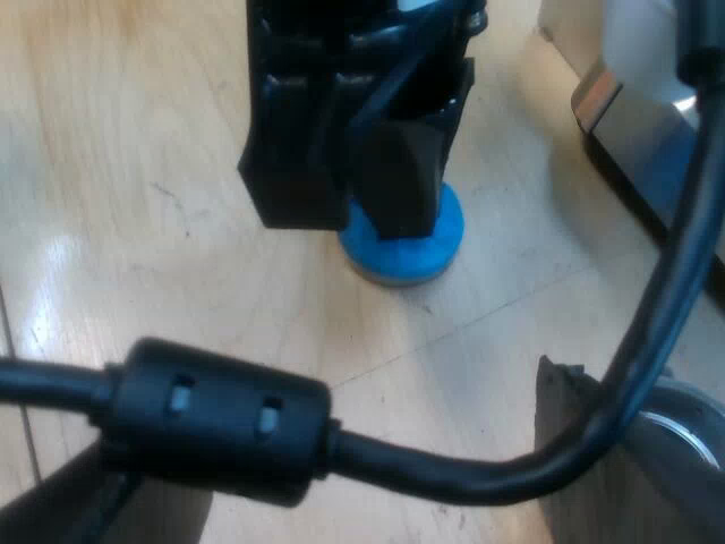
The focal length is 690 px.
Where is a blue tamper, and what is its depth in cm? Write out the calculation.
Pixel: (406, 245)
Edges: (344, 250), (463, 227)
Apparent span = sqrt((463 - 344)^2 + (250 - 227)^2) = 121 px
Real span: about 4.7 cm
Distance = focal length * real span / apparent span = 690 * 4.7 / 121 = 26.8 cm
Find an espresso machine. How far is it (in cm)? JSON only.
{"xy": [647, 158], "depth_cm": 26.3}
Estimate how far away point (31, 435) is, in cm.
24.1
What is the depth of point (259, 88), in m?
0.151
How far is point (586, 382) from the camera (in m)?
0.107
